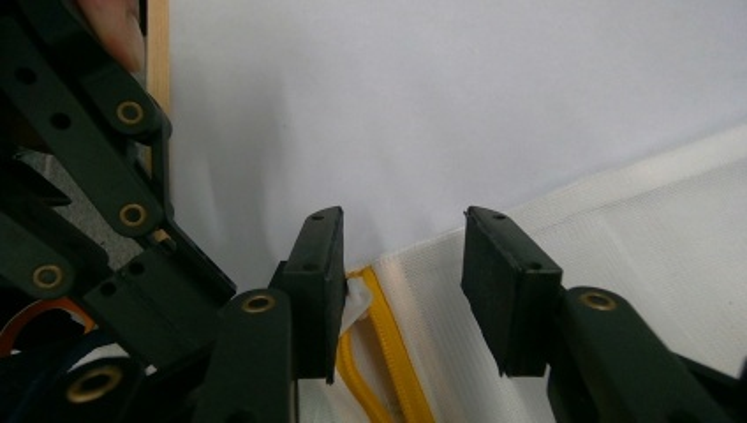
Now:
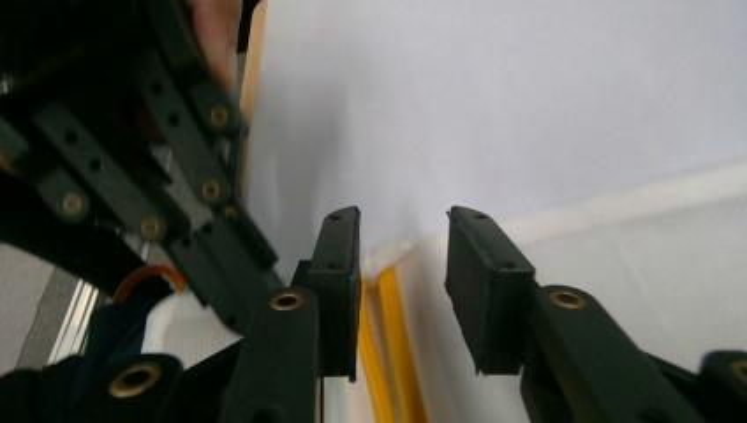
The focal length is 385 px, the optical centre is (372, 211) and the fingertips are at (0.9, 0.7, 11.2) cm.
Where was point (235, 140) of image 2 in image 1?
[157, 144]
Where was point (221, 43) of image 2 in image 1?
[115, 9]
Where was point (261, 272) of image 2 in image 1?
[217, 309]
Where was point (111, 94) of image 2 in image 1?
out of view
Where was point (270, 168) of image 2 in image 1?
[200, 174]
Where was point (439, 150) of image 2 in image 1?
[401, 141]
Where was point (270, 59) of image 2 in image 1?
[181, 40]
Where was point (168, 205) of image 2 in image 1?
[69, 236]
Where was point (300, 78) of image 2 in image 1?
[223, 63]
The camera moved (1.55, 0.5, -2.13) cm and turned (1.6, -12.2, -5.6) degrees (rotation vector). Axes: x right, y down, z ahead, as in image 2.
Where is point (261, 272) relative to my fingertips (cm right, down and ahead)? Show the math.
Match in image 1: (217, 309)
Lens distortion: small
Without the rotation = (217, 309) rotated by (-1.6, 12.2, 5.6) degrees = (297, 303)
Shift in x = 297 - 261 = 36 px
Pixels from centre = 297 - 372 = -75 px
Depth = (focal length * move right - pixels from centre * move ahead) / shift = (385 * 1.55 - (-75) * (-2.13)) / 36 = (596.75 - 159.75) / 36 = 437 / 36 = 12.1 cm
Right of the camera = (x - centre x) * depth / focal length = (261 - 372) * 12.1 / 385 = -3.5 cm
Down from the camera = (y - centre y) * depth / focal length = (272 - 211) * 12.1 / 385 = 1.9 cm
Offset = (right, down, depth) - fingertips = (-3.5, 1.9, 12.1) - (0.9, 0.7, 11.2) = (-4.4, 1.2, 0.9) cm
Between the fingers? maybe
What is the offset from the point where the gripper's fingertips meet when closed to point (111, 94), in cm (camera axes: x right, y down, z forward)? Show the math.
Match in image 1: out of view, so can't triangulate
Depth by eye ≈ 12.2 cm
Right of the camera ≈ -8.4 cm
Down from the camera ≈ -3.8 cm
Offset = (right, down, depth) - fingertips = (-8.4, -3.8, 12.2) - (0.9, 0.7, 11.2) = (-9.3, -4.5, 1.0) cm
Between the fingers? no
